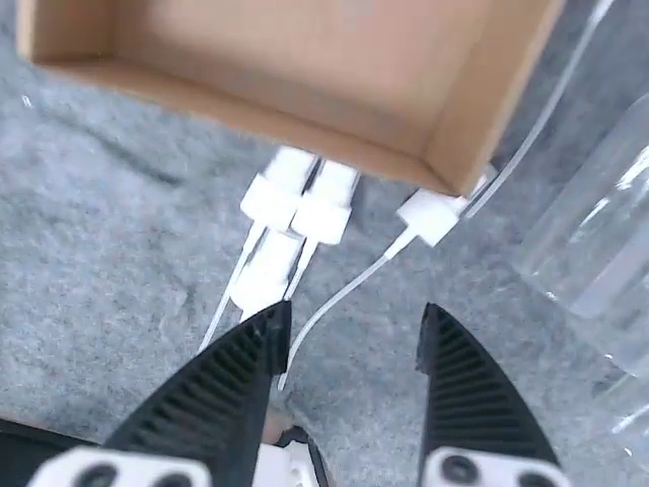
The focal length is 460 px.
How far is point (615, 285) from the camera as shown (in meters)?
0.22

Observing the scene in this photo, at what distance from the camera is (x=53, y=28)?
154mm

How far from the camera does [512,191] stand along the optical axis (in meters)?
0.21

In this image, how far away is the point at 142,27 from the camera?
18.5cm

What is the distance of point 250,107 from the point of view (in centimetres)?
18.7

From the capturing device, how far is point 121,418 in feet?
0.84

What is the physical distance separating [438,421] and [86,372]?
22.1 cm

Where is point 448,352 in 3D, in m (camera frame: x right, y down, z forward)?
(0.028, 0.026, 0.111)

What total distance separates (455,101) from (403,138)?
26 mm

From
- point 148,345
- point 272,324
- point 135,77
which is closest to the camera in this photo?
point 272,324

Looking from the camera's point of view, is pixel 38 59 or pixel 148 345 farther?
pixel 148 345

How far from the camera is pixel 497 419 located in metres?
0.09

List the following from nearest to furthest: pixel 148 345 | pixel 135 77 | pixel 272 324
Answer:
pixel 272 324 → pixel 135 77 → pixel 148 345

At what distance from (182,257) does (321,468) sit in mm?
143

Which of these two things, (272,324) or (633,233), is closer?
(272,324)

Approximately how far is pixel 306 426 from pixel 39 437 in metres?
0.15

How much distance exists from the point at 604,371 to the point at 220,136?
228 mm

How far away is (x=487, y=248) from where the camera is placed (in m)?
0.22

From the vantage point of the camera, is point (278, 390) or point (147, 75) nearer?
point (147, 75)

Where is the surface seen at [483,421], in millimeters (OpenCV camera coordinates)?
(29, 34, 88)

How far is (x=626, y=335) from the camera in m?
0.23

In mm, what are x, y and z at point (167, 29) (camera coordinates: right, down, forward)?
(-67, -86, 185)

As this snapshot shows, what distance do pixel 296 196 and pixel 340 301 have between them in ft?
0.20
